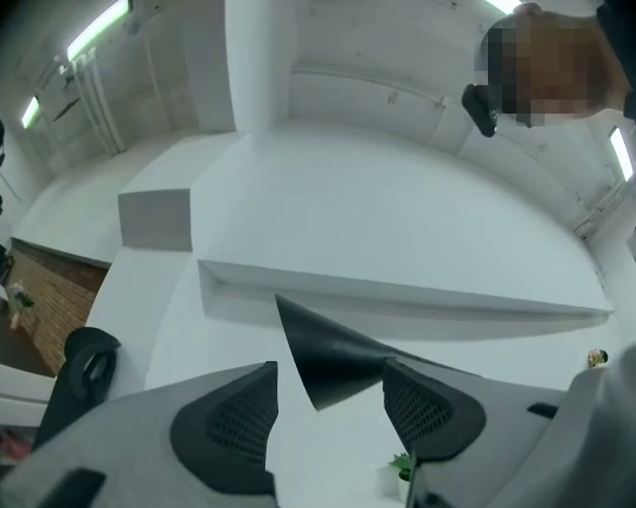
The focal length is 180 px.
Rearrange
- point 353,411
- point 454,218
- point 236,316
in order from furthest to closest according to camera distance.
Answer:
point 454,218 → point 236,316 → point 353,411

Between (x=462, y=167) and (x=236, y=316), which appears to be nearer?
(x=236, y=316)

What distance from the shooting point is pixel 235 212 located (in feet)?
2.172

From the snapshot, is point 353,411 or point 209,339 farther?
point 209,339

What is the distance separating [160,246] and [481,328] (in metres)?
1.354

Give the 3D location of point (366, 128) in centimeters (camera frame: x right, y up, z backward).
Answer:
(36.2, 98.0, -122.8)

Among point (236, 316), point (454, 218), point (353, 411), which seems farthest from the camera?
point (454, 218)

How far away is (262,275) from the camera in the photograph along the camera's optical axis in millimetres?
572

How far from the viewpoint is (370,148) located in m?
1.057

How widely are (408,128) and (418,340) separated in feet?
4.764

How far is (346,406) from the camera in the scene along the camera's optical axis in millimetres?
446

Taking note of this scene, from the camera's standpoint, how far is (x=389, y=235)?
24.58 inches

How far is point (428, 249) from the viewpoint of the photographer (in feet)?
1.967

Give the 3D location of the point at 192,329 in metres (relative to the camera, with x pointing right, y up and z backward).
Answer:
(-0.422, -0.243, -0.498)

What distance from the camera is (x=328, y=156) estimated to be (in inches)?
37.19

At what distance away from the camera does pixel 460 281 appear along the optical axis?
53.5 centimetres

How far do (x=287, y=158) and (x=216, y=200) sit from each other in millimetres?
489

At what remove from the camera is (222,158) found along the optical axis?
61.2cm

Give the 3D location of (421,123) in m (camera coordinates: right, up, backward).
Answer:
(0.758, 1.007, -1.096)

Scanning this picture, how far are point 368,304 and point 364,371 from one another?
60.4cm

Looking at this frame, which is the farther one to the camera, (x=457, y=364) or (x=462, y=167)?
(x=462, y=167)

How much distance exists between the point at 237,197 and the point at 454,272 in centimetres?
90.2

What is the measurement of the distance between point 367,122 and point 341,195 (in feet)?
3.038
